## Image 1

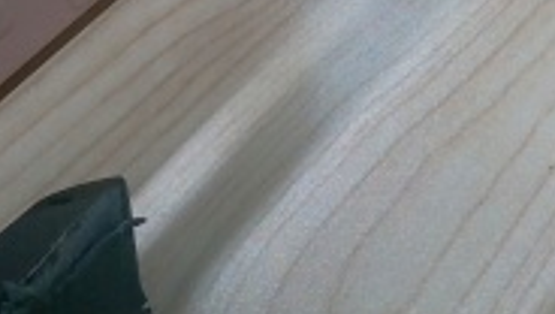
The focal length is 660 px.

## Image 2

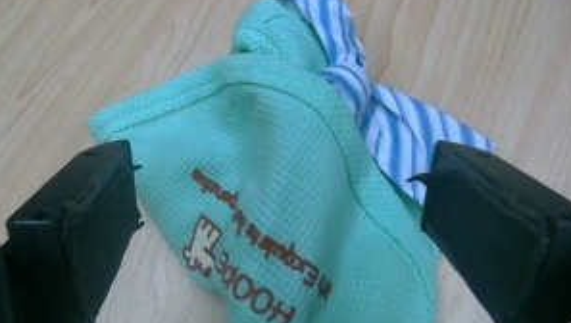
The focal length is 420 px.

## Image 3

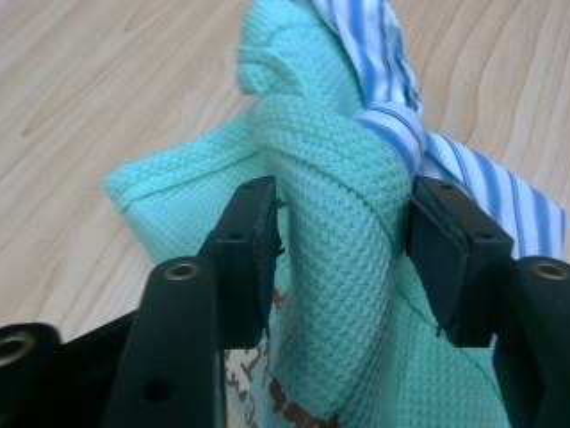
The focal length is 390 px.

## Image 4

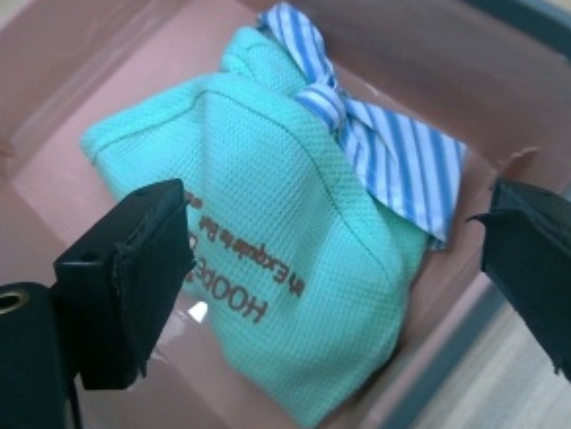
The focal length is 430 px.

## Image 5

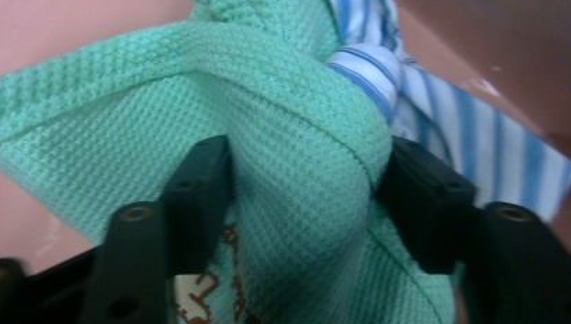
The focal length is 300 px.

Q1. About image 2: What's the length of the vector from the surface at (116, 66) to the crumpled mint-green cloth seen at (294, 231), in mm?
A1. 164 millimetres.

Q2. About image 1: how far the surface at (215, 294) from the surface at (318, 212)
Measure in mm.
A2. 21 millimetres.

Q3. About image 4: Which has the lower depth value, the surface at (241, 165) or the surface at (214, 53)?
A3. The surface at (241, 165).

